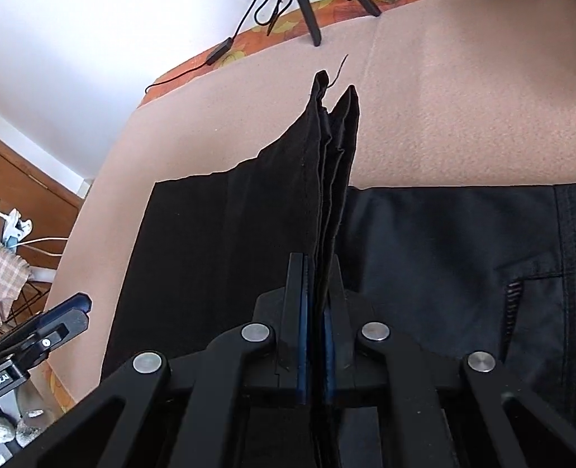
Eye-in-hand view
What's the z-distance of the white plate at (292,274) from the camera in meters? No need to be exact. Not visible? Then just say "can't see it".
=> can't see it
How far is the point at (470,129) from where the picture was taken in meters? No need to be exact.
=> 0.21
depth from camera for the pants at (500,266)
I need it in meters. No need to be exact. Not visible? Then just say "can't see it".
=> 0.15
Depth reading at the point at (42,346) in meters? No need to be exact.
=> 0.19
